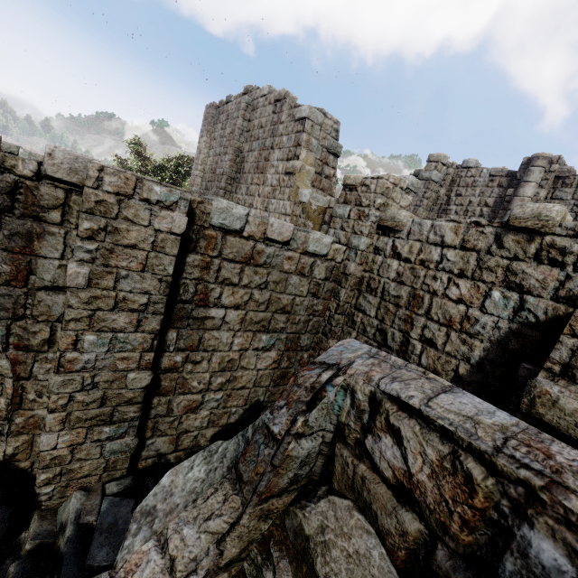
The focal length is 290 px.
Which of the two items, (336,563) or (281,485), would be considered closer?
(336,563)

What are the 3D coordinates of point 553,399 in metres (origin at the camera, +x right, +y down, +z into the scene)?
(3.05, 1.28, 3.34)

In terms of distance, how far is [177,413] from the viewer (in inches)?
231

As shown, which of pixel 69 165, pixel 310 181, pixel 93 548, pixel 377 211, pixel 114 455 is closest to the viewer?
pixel 69 165

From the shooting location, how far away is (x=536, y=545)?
28.5 inches

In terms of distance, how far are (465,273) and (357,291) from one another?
2.47m

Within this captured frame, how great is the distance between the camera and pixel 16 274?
3.83 metres

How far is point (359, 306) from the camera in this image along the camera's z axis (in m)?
7.04

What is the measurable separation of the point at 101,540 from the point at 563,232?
8056 millimetres

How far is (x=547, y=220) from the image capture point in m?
4.34

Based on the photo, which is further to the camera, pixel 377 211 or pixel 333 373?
pixel 377 211

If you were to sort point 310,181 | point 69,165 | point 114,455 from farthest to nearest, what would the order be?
1. point 310,181
2. point 114,455
3. point 69,165

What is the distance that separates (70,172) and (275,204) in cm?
752

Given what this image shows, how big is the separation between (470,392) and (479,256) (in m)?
2.35

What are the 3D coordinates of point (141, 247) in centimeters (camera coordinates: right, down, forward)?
(-216, -60, 423)

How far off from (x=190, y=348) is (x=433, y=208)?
14.8 m

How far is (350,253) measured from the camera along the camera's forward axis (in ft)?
23.1

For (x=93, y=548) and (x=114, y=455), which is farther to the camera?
(x=114, y=455)

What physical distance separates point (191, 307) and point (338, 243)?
13.1ft

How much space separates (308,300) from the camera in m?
6.91

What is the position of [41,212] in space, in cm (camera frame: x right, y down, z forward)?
(-324, -100, 377)

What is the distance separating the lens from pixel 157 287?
454 cm

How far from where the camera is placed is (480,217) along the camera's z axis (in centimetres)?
1378
